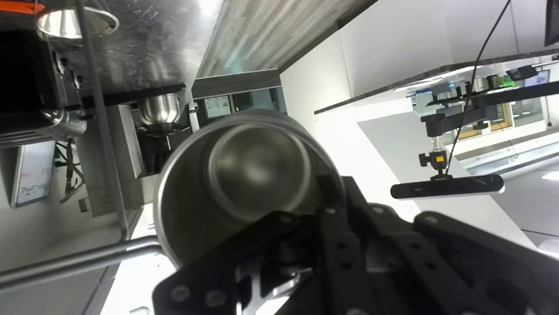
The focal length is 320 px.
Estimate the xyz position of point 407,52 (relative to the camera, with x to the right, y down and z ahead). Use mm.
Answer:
(1183, -985, 2971)

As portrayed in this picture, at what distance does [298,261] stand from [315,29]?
4.460 meters

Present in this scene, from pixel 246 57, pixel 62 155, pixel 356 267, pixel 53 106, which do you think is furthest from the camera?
pixel 246 57

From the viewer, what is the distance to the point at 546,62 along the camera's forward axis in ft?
9.721

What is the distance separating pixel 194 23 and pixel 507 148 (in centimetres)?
605.3

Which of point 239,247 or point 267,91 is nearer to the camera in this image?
point 239,247

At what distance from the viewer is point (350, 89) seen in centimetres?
388.7

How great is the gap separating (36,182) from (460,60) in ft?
9.264

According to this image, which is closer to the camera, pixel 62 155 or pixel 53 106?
pixel 53 106

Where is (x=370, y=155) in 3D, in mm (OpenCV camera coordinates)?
(1097, -44, 3842)

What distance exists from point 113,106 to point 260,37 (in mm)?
3123

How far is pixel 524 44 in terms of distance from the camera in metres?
2.839

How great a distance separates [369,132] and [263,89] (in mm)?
3203

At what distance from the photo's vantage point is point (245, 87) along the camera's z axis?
6.287 meters

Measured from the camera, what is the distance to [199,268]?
9.3 cm

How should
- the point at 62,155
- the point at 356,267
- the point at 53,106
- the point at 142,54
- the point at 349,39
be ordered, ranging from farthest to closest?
the point at 349,39
the point at 62,155
the point at 142,54
the point at 53,106
the point at 356,267

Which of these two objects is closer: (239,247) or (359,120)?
(239,247)

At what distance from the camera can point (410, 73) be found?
2.950 meters

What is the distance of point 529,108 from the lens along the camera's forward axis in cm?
532.5

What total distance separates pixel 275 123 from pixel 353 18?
4087 millimetres

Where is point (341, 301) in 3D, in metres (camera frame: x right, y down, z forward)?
(0.014, 0.032, 0.072)

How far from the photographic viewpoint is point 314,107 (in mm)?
4904

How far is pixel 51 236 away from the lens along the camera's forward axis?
45.03 inches
